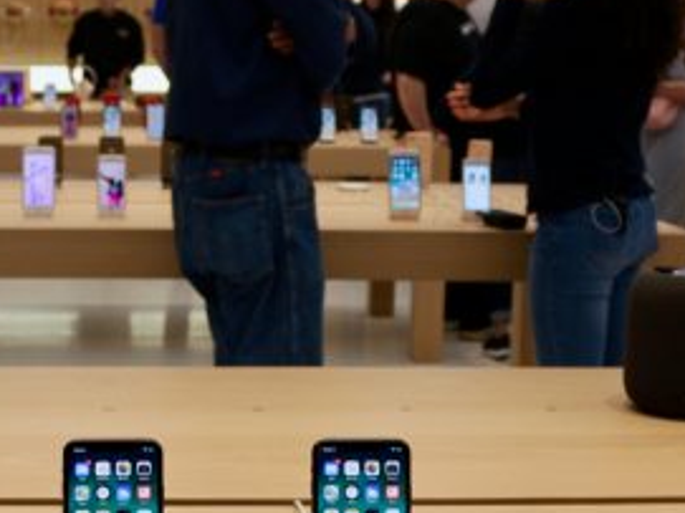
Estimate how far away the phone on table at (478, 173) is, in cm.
407.8
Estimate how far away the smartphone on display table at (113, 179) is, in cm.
415.2
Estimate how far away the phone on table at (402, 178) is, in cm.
398.6
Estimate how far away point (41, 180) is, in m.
4.12
